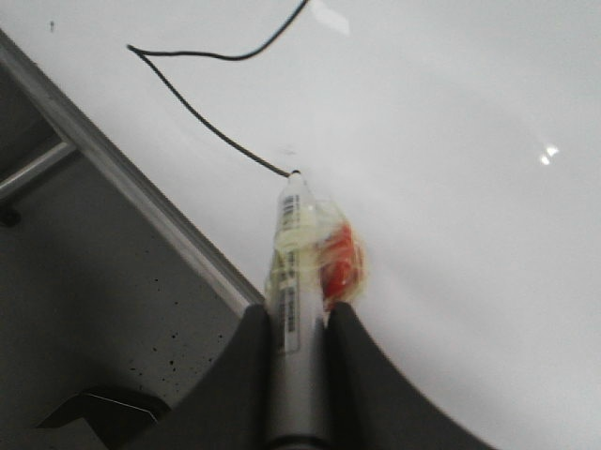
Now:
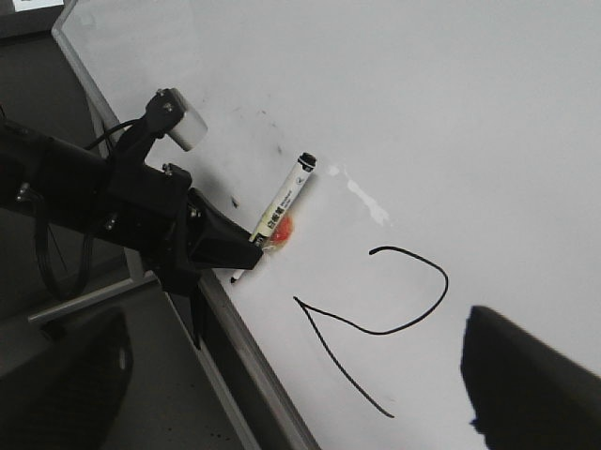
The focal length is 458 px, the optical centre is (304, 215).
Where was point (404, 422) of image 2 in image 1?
[314, 177]
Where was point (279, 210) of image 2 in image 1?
out of view
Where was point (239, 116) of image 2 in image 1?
out of view
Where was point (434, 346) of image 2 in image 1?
[338, 42]
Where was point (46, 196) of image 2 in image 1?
moved
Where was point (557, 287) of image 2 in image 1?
out of view
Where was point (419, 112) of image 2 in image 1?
out of view
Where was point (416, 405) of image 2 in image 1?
[327, 147]
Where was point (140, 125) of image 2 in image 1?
moved
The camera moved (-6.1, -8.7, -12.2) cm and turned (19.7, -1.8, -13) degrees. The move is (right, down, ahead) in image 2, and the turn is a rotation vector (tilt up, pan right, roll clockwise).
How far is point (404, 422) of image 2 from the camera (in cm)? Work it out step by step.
Match in image 1: (314, 177)
Lens distortion: small
With the camera's turn undone = (314, 177) rotated by (-19.7, 1.8, 13) degrees = (319, 341)
Shift in x = 319 - 404 = -85 px
Pixels from centre = 319 - 304 = 15 px
Depth = (focal length * move right - pixels from centre * move ahead) / shift = (458 * (-6.1) - 15 * (-12.2)) / (-85) = (-2793.8 - (-183)) / (-85) = -2610.8 / (-85) = 30.7 cm
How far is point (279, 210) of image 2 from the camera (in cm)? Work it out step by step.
Match in image 1: out of view, so can't triangulate
Depth by eye ≈ 39.1 cm
